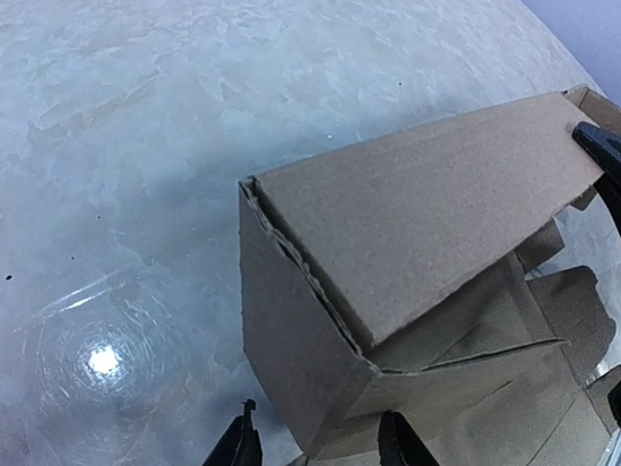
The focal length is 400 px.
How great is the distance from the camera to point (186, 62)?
0.701 ft

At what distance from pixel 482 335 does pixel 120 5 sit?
0.305 meters

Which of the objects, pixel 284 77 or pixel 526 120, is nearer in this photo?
pixel 526 120

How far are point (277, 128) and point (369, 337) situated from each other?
161 millimetres

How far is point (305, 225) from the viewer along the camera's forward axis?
0.297 feet

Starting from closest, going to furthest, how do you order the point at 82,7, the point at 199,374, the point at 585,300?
the point at 199,374 → the point at 82,7 → the point at 585,300

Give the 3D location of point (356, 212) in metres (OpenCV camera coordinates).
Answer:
(0.011, -0.005, 0.096)

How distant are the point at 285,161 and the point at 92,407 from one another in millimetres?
150

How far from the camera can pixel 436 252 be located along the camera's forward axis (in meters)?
0.093

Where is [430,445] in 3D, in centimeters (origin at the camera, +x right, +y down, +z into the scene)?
(5.7, 10.1, 16.6)

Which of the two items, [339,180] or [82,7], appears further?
[82,7]

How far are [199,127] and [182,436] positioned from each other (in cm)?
14.8

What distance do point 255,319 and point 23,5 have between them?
26.5 cm

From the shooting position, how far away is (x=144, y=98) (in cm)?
19.4

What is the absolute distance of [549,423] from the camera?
192 millimetres

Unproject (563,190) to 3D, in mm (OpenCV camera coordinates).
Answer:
(88, -15, 119)

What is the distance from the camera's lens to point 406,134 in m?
0.117

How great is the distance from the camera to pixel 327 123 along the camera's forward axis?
0.750 feet

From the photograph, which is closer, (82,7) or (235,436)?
(235,436)

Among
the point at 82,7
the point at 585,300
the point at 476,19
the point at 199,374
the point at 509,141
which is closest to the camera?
the point at 509,141

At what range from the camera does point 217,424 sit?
145 mm

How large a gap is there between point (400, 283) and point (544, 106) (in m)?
0.128

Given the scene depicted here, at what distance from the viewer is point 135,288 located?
156 millimetres
